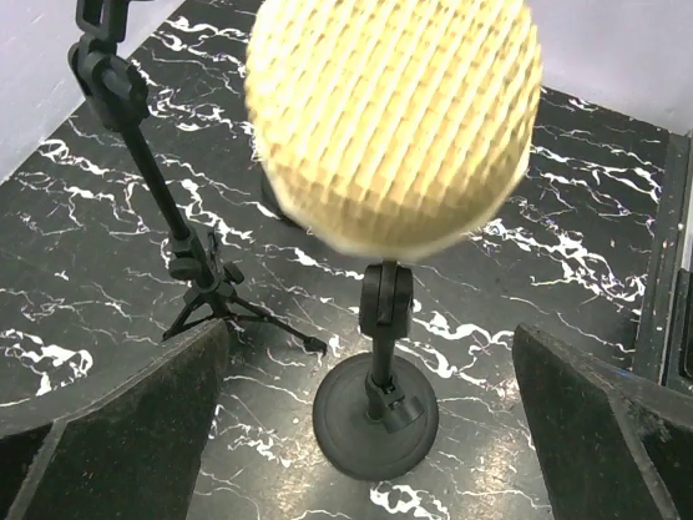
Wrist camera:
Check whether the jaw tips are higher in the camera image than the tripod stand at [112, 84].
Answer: no
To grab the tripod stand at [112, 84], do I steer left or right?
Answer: left
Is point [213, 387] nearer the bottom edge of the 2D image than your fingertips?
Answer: yes
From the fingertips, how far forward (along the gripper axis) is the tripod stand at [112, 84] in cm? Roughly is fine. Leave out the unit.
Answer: 12
